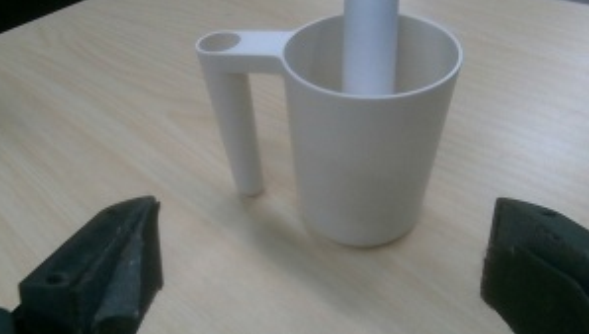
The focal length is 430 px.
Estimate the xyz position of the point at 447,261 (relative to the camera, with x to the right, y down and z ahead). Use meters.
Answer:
(0.079, 0.049, 0.220)

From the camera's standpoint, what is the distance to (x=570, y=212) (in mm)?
239

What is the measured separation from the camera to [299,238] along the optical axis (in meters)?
0.237

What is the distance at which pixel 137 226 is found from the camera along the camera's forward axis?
0.277 ft

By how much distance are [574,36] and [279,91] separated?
10.26 inches

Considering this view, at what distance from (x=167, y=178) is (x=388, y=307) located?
16.1 centimetres

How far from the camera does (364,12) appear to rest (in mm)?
191

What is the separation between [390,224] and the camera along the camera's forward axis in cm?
21.7

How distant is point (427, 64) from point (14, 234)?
25.4 cm

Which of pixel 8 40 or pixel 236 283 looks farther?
pixel 8 40

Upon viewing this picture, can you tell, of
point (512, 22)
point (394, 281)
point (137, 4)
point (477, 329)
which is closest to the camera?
point (477, 329)

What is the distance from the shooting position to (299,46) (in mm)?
204

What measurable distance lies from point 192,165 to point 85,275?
22.6 cm

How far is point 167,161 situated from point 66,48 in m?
0.228

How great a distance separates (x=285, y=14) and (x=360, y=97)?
0.320 m

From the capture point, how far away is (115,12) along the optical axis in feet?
1.581

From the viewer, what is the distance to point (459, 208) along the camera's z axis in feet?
0.807

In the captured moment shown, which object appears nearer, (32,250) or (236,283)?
(236,283)

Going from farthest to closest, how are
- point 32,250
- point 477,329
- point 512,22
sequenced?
point 512,22
point 32,250
point 477,329

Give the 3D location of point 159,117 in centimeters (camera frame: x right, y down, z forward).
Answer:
(-10.4, -3.8, 33.0)

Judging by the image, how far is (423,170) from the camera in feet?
0.653

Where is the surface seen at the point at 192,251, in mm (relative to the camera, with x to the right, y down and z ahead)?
(-57, 47, 235)

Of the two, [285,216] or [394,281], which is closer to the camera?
[394,281]
